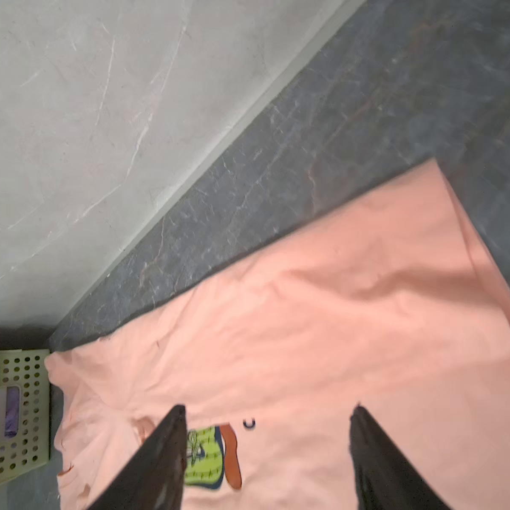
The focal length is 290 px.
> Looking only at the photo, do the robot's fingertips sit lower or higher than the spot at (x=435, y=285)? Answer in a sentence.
In the photo, the robot's fingertips appear lower than the spot at (x=435, y=285).
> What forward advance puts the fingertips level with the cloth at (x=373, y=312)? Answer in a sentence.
The along-axis distance from the fingertips to the cloth at (x=373, y=312) works out to 12.7 cm.
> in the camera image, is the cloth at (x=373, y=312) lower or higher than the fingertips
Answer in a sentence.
In the camera image, the cloth at (x=373, y=312) appears higher than the fingertips.
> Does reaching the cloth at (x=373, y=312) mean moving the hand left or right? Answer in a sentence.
In this image, the cloth at (x=373, y=312) sits on the gripper's right.
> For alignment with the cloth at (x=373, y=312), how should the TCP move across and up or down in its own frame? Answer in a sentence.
The in-plane displacement from the gripper axis to the cloth at (x=373, y=312) amounts to 8.8 cm to the right and 5.7 cm down.
